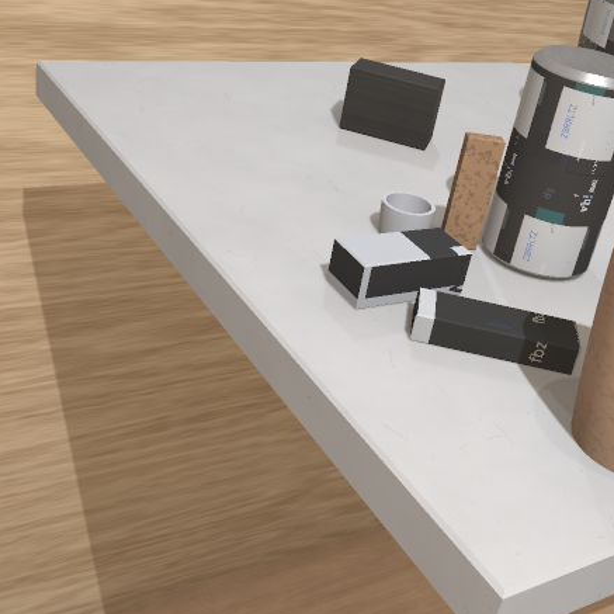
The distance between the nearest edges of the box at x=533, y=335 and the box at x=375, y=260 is 0.9 cm.
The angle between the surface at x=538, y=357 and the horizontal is 90 degrees.
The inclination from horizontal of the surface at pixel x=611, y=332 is 86 degrees.
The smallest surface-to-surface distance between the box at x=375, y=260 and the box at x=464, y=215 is 3.0 cm.
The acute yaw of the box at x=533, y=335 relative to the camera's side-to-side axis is 9 degrees.
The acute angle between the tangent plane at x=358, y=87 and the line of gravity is 0 degrees.
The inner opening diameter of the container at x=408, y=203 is 2.7 cm.
